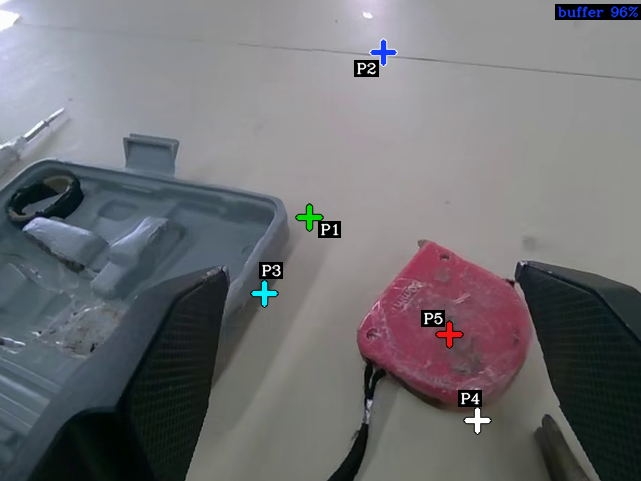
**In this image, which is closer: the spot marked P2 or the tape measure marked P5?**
The tape measure marked P5.

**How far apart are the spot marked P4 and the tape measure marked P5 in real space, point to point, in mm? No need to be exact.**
29 millimetres.

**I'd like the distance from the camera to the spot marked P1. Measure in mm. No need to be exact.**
218 millimetres.

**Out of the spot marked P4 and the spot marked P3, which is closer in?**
The spot marked P4.

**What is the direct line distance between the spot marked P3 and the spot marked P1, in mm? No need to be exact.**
48 millimetres.

